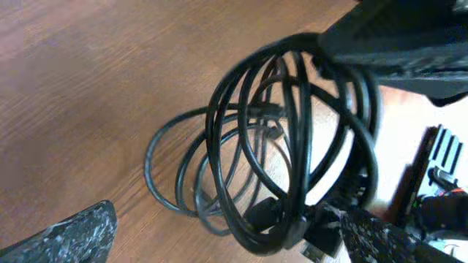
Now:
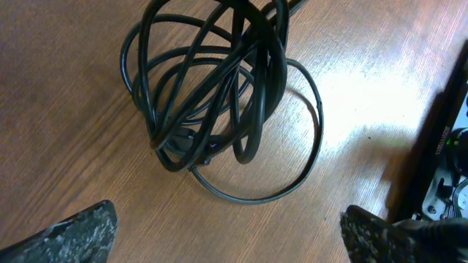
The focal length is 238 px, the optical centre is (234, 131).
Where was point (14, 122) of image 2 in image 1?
[101, 152]
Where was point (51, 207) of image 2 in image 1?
hidden
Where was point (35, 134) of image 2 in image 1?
[111, 162]
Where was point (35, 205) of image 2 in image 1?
hidden
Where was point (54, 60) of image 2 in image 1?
[133, 114]
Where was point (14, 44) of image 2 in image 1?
[112, 103]
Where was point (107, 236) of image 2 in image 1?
on the gripper
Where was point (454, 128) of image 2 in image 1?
[419, 194]
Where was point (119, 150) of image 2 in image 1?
[164, 180]
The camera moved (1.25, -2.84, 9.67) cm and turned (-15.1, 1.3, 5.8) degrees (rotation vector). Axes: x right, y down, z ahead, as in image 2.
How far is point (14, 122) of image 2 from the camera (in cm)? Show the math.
Same point in image 1: (101, 152)
Lens distortion: small
Corrected for the turn = (101, 152) rotated by (15.1, -1.3, -5.8) degrees = (93, 103)
Disparity in x = 93 - 14 = 79 px
Pixels from centre = 93 - 234 = -141 px
Depth = (focal length * move right - pixels from centre * move ahead) / disparity = (238 * 1.25 - (-141) * 9.67) / 79 = (297.5 - (-1363.47)) / 79 = 1660.97 / 79 = 21.0 cm
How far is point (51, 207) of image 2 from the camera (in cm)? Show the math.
Same point in image 1: hidden, so can't triangulate
Depth ≈ 21.2 cm
